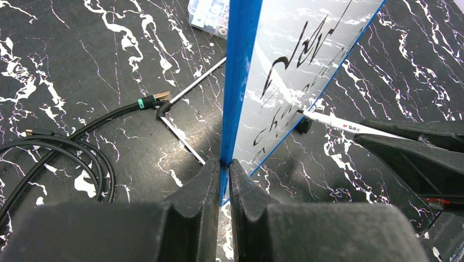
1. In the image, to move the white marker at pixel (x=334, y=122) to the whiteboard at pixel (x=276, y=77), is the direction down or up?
up
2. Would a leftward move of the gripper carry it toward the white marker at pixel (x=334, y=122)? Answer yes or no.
no
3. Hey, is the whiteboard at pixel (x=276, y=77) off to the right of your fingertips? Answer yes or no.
yes
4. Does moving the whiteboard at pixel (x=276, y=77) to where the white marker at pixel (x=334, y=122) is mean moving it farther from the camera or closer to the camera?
farther
